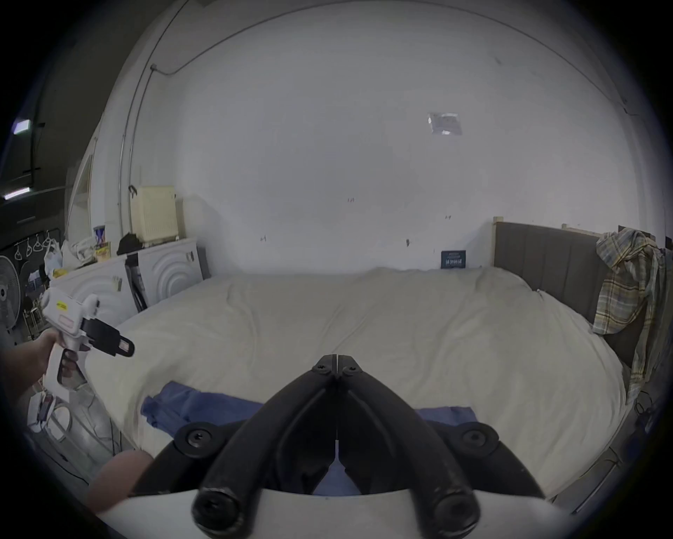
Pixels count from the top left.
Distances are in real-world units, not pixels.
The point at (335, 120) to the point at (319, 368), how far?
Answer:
1407 mm
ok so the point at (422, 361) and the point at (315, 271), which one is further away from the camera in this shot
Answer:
the point at (315, 271)
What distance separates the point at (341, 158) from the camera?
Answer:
1126 mm
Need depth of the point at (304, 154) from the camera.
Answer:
1156 mm
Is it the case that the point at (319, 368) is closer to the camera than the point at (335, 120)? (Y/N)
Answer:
Y
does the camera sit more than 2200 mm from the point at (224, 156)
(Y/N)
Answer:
N
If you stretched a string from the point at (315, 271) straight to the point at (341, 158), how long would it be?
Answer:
758 mm
